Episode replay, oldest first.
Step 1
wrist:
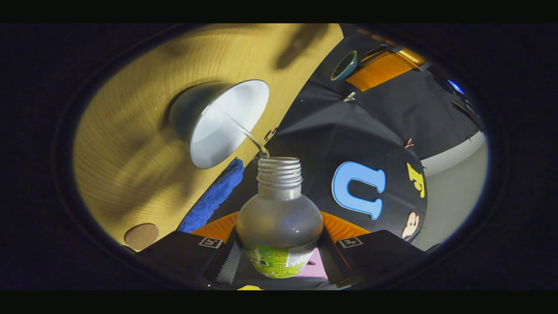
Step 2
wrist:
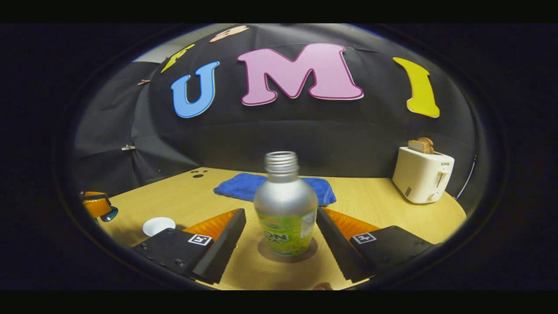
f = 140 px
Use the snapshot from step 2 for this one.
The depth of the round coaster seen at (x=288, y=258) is 18.1 centimetres.
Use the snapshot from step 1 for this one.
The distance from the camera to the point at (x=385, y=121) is 59.8 centimetres.
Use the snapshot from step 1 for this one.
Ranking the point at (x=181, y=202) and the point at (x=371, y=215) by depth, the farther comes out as the point at (x=371, y=215).
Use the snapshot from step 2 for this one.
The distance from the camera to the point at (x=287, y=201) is 13.3 centimetres.
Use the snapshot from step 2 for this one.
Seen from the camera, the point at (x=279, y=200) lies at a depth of 13.4 centimetres.
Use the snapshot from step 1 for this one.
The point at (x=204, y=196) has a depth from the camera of 25.2 centimetres.
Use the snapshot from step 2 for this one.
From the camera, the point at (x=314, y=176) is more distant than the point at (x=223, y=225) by 38.7 centimetres.
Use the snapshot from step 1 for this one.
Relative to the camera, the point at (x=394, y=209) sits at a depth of 44.8 centimetres.
